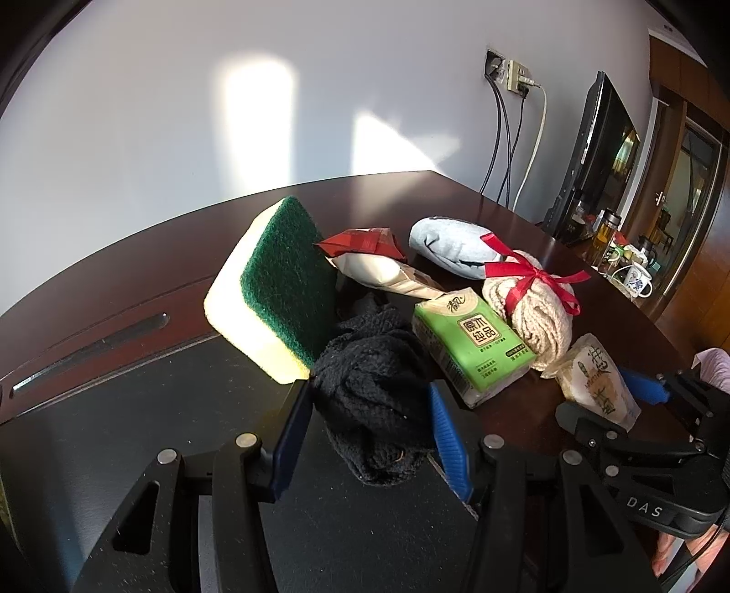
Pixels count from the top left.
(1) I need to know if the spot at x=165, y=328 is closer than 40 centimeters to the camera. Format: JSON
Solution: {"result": true}
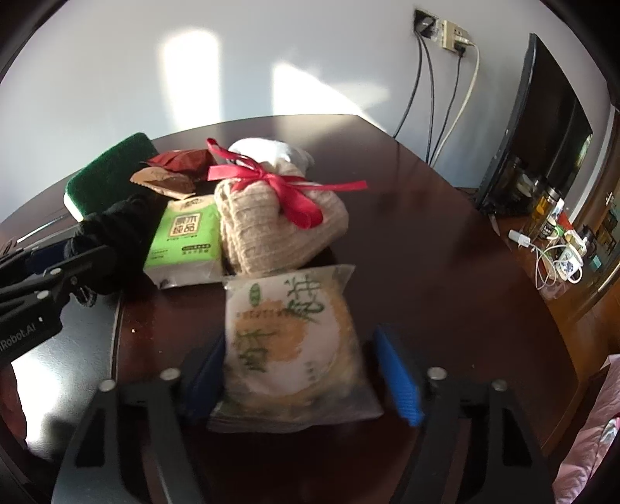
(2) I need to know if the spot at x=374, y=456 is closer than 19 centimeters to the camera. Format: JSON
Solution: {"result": true}
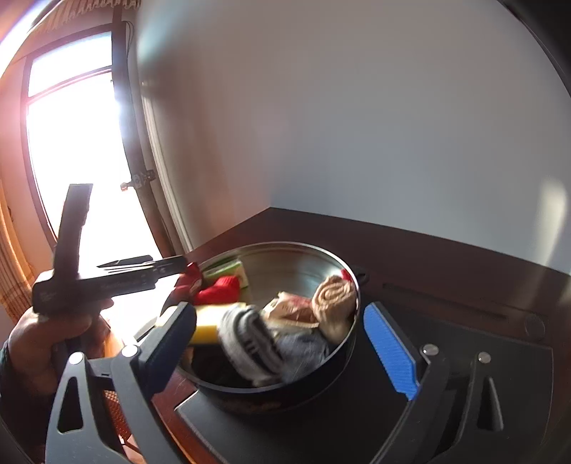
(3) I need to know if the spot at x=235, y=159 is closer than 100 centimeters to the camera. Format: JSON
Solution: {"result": true}
